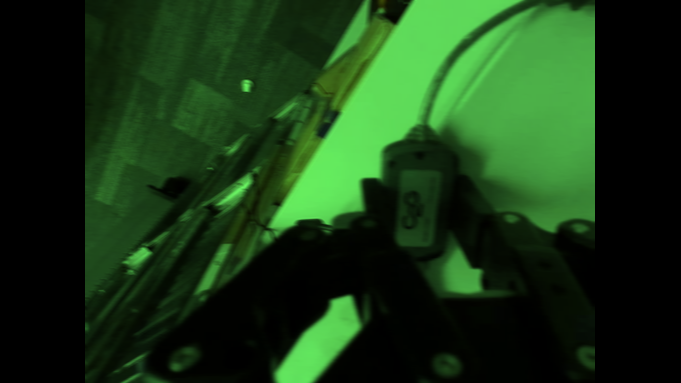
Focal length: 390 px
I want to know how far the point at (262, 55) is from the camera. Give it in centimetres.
149.7 centimeters.
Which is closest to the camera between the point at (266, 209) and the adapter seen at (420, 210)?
The adapter seen at (420, 210).
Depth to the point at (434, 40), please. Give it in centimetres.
43.5 centimeters.
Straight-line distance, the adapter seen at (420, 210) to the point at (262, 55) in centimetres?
146.9 centimeters.
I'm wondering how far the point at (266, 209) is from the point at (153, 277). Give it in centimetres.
19.4 centimeters.
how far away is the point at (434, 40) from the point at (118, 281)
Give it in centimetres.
73.1 centimeters.
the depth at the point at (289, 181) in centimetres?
65.1 centimeters.
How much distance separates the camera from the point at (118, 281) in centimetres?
78.5 centimeters.
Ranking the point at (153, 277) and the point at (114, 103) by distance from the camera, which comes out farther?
The point at (114, 103).
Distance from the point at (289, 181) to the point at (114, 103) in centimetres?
131.8 centimeters.
